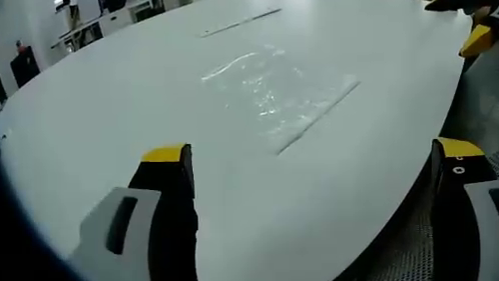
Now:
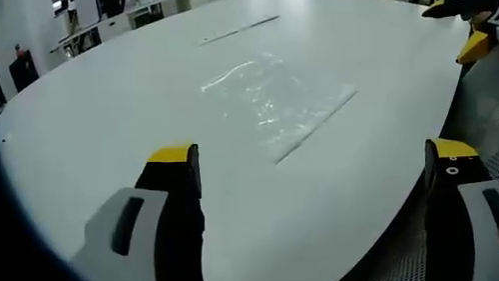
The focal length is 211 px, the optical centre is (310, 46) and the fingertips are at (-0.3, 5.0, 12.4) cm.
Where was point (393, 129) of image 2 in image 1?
[395, 121]
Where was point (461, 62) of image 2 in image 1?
[464, 55]
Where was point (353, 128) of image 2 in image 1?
[355, 119]
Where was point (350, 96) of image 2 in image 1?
[353, 86]
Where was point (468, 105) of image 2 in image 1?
[470, 100]
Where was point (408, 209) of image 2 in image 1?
[410, 203]
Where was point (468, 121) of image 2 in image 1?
[470, 116]
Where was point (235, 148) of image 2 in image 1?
[235, 139]
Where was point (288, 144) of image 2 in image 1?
[290, 135]
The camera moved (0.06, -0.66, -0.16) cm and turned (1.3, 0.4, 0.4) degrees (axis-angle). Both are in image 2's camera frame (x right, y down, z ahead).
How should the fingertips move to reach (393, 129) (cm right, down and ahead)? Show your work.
In image 1: (395, 121)
Lens distortion: too large to triangulate
Depth: about 24.3 cm
Right of the camera: about 10.8 cm
Down from the camera: about 10.7 cm
From the fingertips = (right, down, depth) - fingertips = (10.8, 10.7, 24.3) - (-0.3, 5.0, 12.4) = (11.1, 5.7, 11.9) cm
Between the fingers? no
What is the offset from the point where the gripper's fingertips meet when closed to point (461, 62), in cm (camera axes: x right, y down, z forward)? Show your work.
In image 1: (464, 55)
Lens distortion: too large to triangulate
Depth: about 20.2 cm
Right of the camera: about 17.9 cm
Down from the camera: about 1.9 cm
From the fingertips = (right, down, depth) - fingertips = (17.9, 1.9, 20.2) - (-0.3, 5.0, 12.4) = (18.2, -3.1, 7.8) cm
Between the fingers? no
